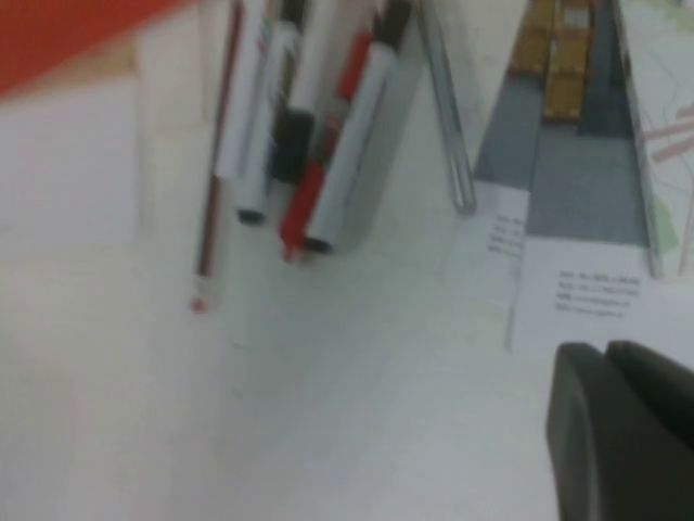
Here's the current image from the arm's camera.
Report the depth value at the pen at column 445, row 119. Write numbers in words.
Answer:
thirty-five centimetres
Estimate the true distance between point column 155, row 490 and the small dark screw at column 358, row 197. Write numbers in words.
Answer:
not in this picture
